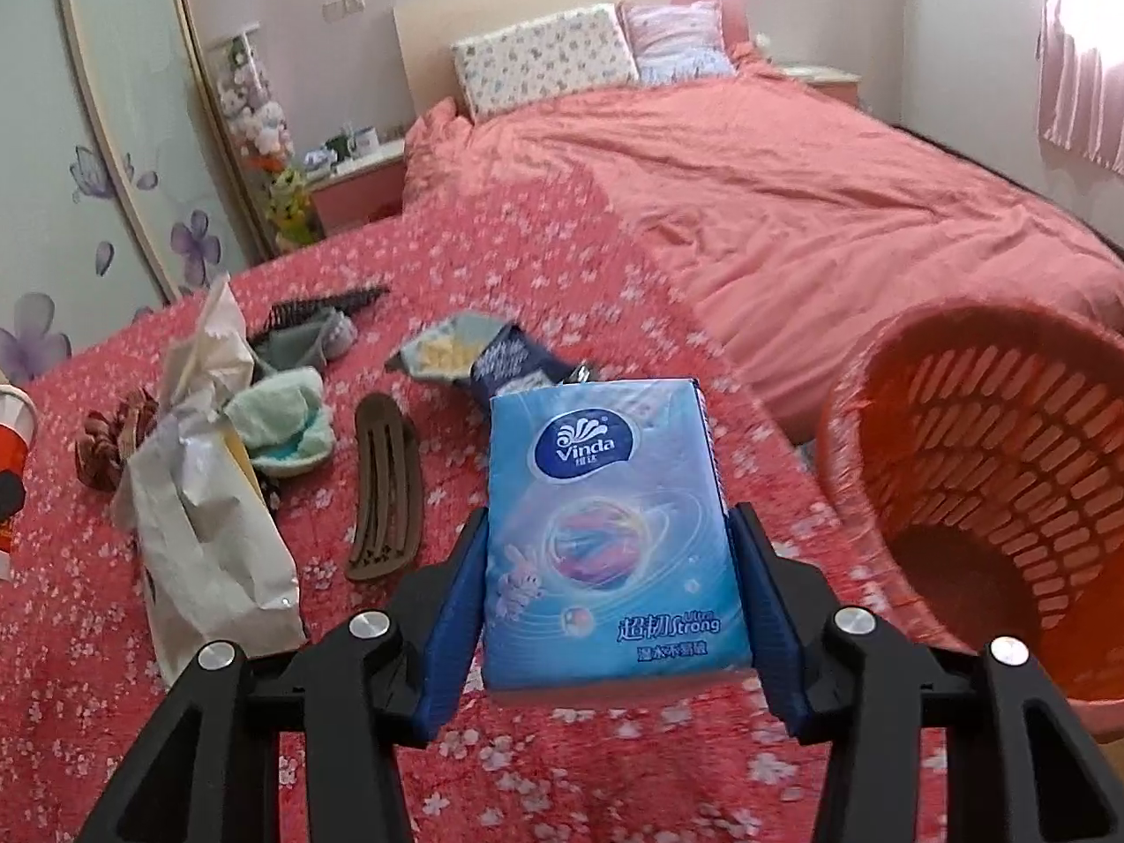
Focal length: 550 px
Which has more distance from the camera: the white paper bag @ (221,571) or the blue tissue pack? The white paper bag.
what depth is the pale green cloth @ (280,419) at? Approx. 23.9 centimetres.
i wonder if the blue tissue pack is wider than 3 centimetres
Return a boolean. True
